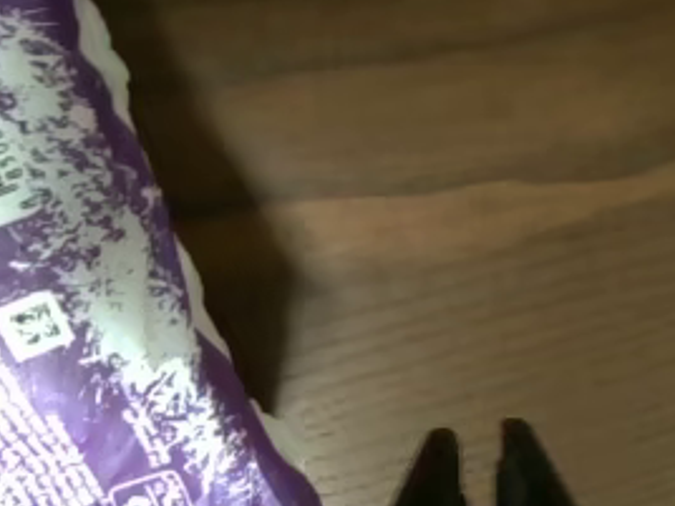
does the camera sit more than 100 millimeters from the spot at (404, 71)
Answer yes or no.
yes
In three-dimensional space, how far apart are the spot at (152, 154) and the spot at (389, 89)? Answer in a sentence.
The spot at (389, 89) lies at a distance from the spot at (152, 154) of about 51 millimeters.
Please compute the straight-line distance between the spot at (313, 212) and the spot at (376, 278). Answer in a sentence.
Measured point to point, the spot at (313, 212) and the spot at (376, 278) are 21 millimeters apart.
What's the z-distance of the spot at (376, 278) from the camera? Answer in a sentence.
The estimated depth of the spot at (376, 278) from the camera is 185 millimeters.
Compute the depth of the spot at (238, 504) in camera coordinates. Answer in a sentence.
The distance between the lens and the spot at (238, 504) is 135 millimeters.
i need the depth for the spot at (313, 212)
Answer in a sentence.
The spot at (313, 212) appears at a camera distance of 179 millimeters.
